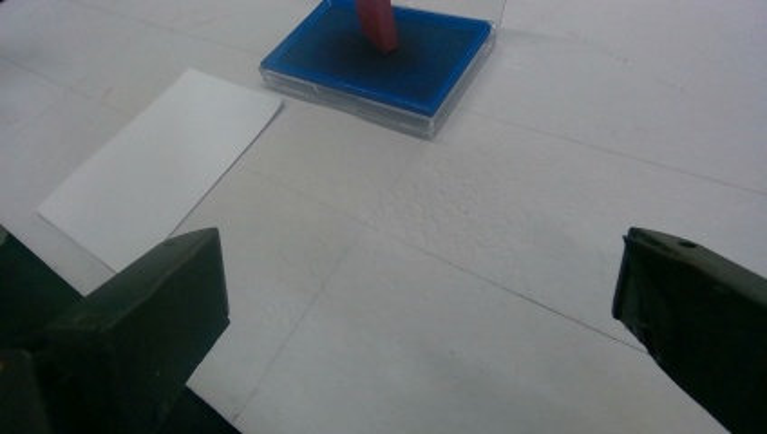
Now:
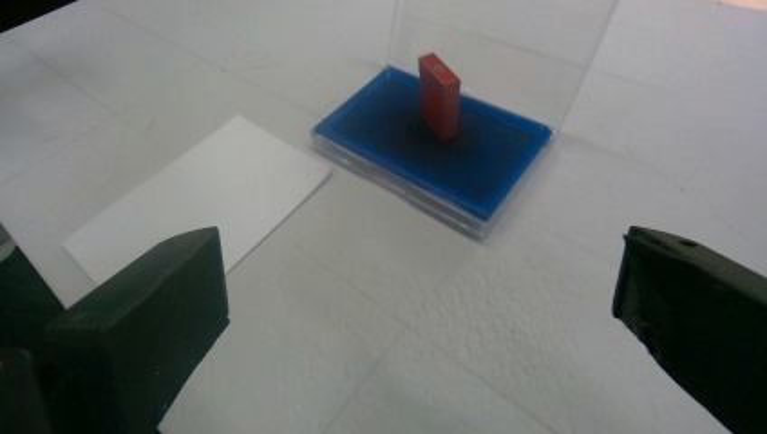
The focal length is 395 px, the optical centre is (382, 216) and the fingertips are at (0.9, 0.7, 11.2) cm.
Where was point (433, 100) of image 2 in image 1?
[369, 16]
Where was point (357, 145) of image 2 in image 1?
[303, 72]
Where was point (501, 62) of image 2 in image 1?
out of view
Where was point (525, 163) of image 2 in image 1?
[466, 59]
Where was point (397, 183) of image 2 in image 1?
[346, 102]
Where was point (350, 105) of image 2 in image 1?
[293, 38]
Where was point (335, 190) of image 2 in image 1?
[288, 119]
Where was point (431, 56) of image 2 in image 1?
out of view
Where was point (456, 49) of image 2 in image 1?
out of view
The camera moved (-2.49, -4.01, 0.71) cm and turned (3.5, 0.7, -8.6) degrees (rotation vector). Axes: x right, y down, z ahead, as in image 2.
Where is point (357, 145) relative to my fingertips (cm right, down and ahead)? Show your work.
Match in image 1: (303, 72)
Lens distortion: small
With the camera's turn undone = (303, 72) rotated by (-3.5, -0.7, 8.6) degrees = (320, 88)
Shift in y = 88 - 145 = -57 px
Pixels from centre = 88 - 216 = -128 px
Depth = (focal length · move down - pixels from centre · move ahead) / shift = (395 · (-4.01) - (-128) · 0.71) / (-57) = (-1583.95 - (-90.88)) / (-57) = -1493.07 / (-57) = 26.2 cm
Right of the camera = (x - centre x) · depth / focal length = (357 - 382) · 26.2 / 395 = -1.7 cm
Down from the camera = (y - centre y) · depth / focal length = (145 - 216) · 26.2 / 395 = -4.7 cm
From the fingertips = (right, down, depth) - fingertips = (-1.7, -4.7, 26.2) - (0.9, 0.7, 11.2) = (-2.6, -5.4, 15.0) cm
If I closed now, would that point be between the fingertips? no
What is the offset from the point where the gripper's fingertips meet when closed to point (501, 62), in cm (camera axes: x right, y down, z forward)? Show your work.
Match in image 1: out of view, so can't triangulate
Estimated depth ≈ 29.6 cm
Right of the camera = (x - centre x) · depth / focal length = (501 - 382) · 29.6 / 395 = 8.9 cm
Down from the camera = (y - centre y) · depth / focal length = (62 - 216) · 29.6 / 395 = -11.5 cm
From the fingertips = (right, down, depth) - fingertips = (8.9, -11.5, 29.6) - (0.9, 0.7, 11.2) = (8.0, -12.2, 18.4) cm
If I closed now, would that point be between the fingertips? no
